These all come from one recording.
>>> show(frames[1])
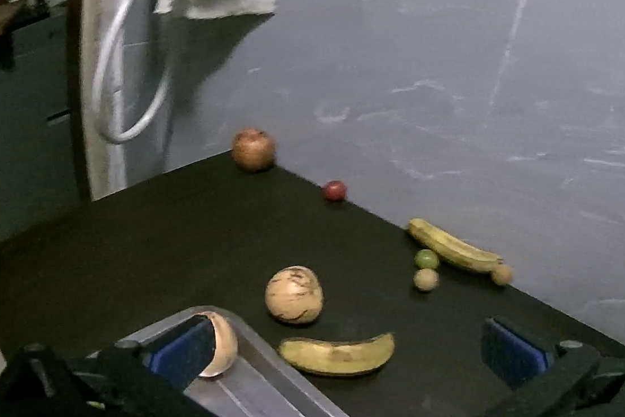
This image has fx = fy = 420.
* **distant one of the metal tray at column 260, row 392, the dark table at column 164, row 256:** the dark table
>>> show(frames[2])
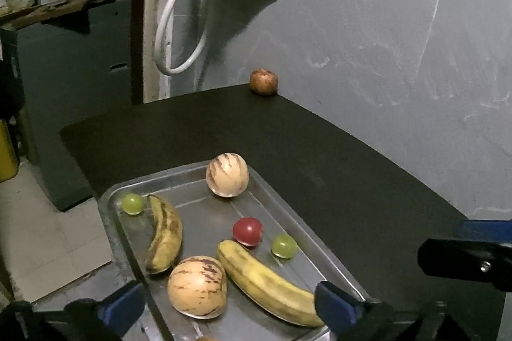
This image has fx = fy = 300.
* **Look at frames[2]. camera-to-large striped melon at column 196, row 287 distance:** 229 mm
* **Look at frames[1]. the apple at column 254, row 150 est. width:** 66 mm
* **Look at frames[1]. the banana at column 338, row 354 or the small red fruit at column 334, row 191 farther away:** the small red fruit
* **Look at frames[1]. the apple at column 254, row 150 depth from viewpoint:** 590 mm
